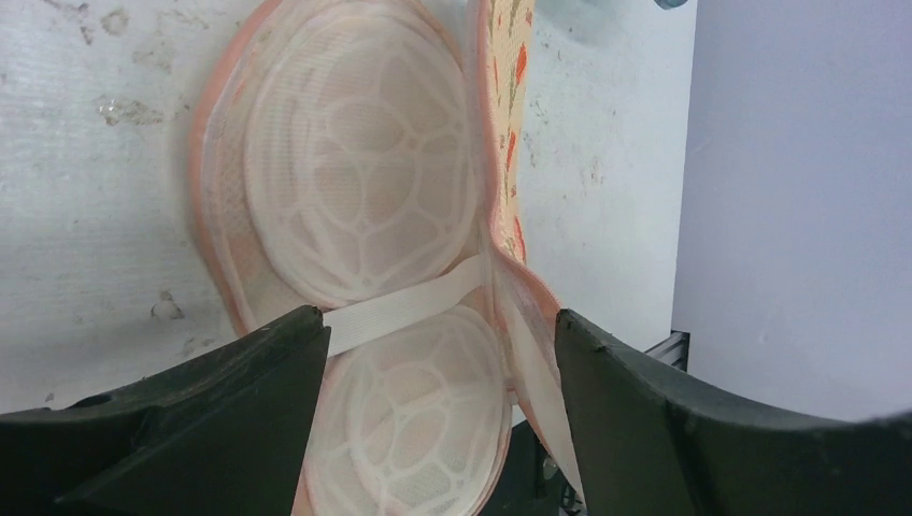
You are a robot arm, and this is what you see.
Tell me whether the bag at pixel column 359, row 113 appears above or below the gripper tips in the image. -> Above
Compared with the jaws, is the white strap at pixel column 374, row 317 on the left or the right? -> Left
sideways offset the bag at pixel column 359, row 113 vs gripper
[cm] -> Left: 4.6 cm
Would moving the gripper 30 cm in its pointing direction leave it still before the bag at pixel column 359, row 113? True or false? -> False
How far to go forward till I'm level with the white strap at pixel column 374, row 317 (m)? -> 0.061 m
